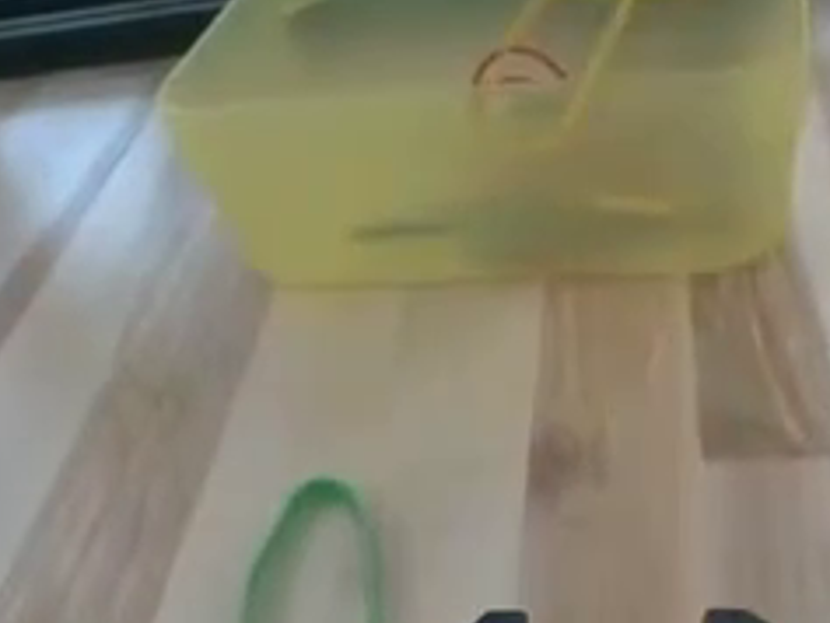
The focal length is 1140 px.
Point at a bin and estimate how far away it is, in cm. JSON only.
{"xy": [502, 106], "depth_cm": 31.0}
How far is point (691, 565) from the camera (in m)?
0.258
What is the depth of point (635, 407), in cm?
30.0
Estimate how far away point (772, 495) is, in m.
0.270
